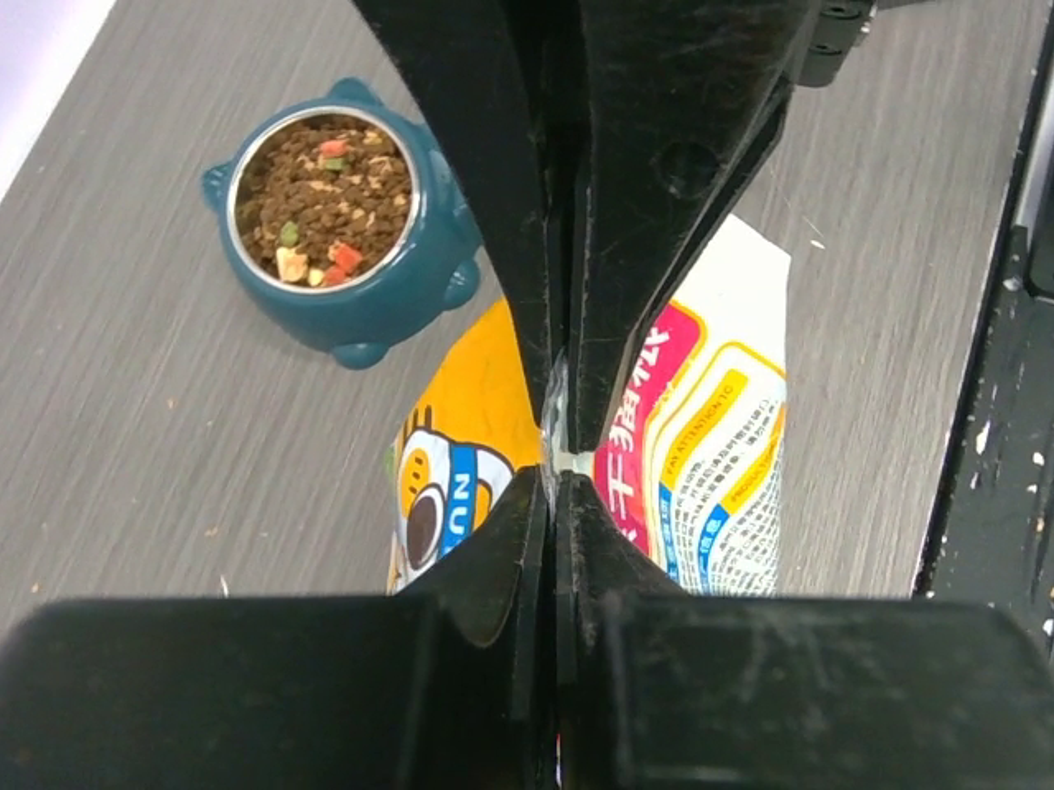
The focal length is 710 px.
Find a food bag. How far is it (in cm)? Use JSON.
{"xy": [689, 460], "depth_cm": 20.7}
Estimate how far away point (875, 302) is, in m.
0.418
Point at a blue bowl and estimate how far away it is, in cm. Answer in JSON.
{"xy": [348, 320], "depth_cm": 42.9}
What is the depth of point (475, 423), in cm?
20.3
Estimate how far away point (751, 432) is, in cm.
21.4
